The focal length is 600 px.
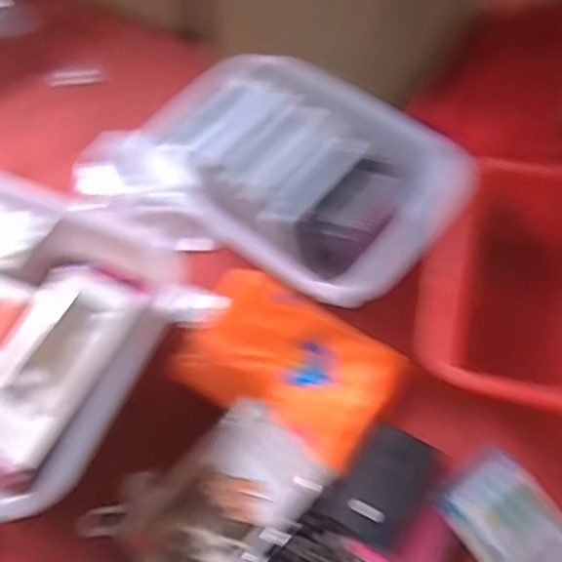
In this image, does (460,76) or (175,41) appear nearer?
(460,76)

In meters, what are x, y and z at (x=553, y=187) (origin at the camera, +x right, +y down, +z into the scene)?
(0.279, -0.095, 0.615)

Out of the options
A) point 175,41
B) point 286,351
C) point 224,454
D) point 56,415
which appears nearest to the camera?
point 56,415

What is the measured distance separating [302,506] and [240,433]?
0.081m

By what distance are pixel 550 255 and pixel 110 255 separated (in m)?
0.440

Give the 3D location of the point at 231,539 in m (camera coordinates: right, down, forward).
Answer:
(-0.040, 0.211, 0.491)

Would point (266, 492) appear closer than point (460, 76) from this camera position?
Yes

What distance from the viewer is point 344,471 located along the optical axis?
504 millimetres

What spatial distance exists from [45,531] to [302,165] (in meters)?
0.500

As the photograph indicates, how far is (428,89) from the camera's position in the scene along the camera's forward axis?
2.123 feet

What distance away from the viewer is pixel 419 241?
1.784 feet

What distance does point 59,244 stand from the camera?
57.0 cm

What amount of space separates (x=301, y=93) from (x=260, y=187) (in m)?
0.130

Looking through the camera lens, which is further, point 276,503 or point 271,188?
point 271,188

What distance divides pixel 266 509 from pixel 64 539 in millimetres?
312

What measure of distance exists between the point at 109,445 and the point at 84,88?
17.81 inches

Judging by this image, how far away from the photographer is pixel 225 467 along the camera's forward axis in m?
0.516

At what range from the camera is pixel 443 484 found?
1.657ft

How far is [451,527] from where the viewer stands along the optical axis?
0.489 meters

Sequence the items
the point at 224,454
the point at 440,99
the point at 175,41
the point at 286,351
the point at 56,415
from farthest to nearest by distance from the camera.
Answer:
the point at 175,41 > the point at 440,99 > the point at 286,351 > the point at 224,454 > the point at 56,415

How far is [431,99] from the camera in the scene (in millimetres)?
646

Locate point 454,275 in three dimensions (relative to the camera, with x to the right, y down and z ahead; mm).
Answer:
(153, -5, 531)

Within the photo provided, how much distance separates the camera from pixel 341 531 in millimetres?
501
